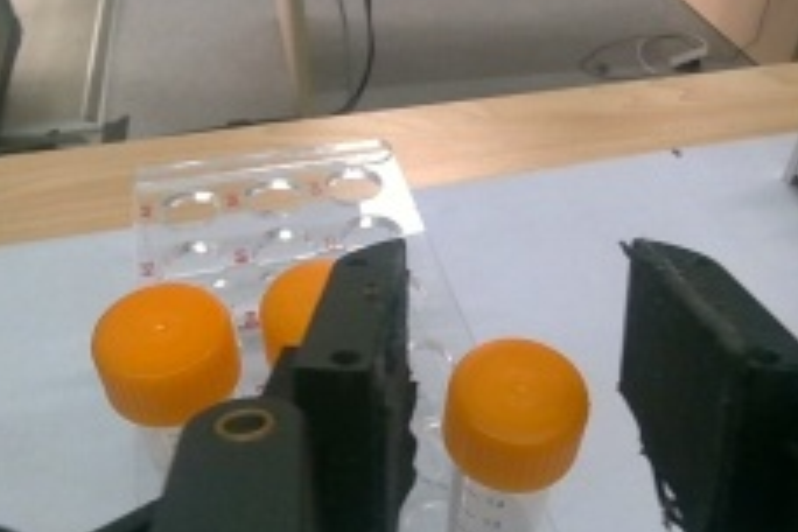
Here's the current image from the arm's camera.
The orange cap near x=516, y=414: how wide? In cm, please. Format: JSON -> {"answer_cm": 2.0}
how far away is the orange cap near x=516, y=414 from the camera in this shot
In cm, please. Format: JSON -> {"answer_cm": 10.6}
